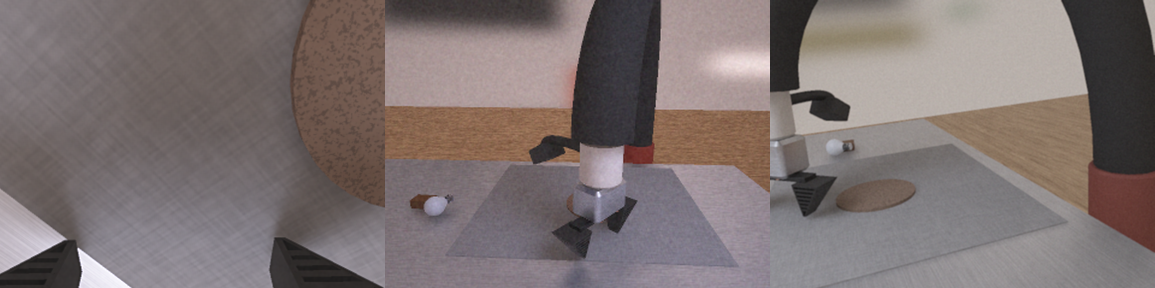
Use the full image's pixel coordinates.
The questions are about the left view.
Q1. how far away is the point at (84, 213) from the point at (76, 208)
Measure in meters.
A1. Roughly 0.003 m

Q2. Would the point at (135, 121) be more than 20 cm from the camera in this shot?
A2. No

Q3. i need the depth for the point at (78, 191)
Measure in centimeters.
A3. Roughly 11.9 cm

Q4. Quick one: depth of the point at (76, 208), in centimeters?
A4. Roughly 12.2 cm

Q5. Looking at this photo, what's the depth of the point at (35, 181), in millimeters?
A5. Roughly 116 mm

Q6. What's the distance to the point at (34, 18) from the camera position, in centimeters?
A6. Roughly 9.1 cm

